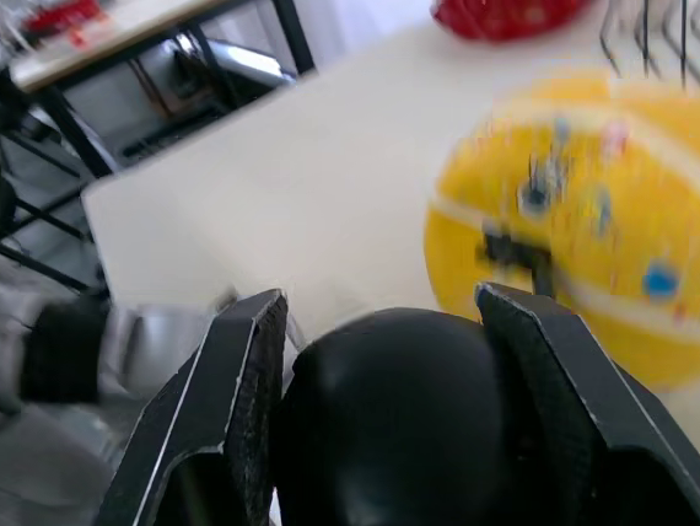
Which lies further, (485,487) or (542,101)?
(542,101)

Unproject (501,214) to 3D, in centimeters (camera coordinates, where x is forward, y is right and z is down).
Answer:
(25.0, 7.8, -2.5)

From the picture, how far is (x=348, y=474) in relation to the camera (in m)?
0.07

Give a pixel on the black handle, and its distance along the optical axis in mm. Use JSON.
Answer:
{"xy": [397, 452], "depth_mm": 67}

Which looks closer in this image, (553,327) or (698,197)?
(553,327)

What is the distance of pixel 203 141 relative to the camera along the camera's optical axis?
0.76m

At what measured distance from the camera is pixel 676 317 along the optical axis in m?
0.21

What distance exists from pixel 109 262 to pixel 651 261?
1.834ft

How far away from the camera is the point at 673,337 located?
210mm

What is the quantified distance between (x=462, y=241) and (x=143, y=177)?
0.60 meters

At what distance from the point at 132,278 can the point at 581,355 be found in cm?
54.1

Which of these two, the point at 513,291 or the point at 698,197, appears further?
the point at 698,197

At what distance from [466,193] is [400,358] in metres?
0.21

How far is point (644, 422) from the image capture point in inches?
2.30

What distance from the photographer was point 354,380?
0.07 m

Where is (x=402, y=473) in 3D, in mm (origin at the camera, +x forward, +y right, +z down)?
(66, 7, 29)

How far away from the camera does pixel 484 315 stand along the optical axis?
3.78 inches

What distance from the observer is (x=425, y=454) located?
0.07 metres
